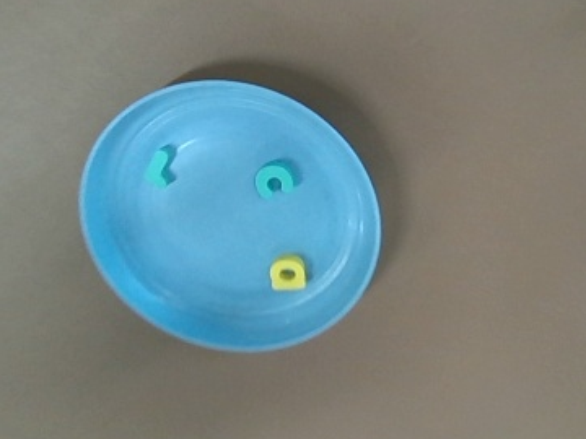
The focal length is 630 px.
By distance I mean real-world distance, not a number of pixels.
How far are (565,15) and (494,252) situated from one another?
16.1 centimetres

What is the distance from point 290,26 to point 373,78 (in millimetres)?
59

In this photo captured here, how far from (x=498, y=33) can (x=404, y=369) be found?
0.258 meters

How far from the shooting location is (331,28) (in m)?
0.376

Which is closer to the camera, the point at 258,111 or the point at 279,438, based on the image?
the point at 258,111

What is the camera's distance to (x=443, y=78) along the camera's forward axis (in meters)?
0.380

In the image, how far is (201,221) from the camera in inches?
17.37

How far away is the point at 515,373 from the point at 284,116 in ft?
0.871

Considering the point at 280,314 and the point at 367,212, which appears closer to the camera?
the point at 367,212

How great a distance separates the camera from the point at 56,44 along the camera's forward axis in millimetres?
401

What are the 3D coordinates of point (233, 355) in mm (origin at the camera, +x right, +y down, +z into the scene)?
(-46, 106, 496)

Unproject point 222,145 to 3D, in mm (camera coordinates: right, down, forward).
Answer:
(-45, -48, 414)

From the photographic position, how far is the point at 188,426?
1.760ft

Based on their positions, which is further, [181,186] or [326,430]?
[326,430]

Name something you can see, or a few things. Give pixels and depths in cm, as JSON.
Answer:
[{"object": "blue plate", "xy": [192, 301], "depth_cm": 46.5}]

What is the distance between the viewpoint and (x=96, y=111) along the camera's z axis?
418mm

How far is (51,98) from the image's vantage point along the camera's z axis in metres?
0.417

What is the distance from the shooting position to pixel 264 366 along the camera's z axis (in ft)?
1.633
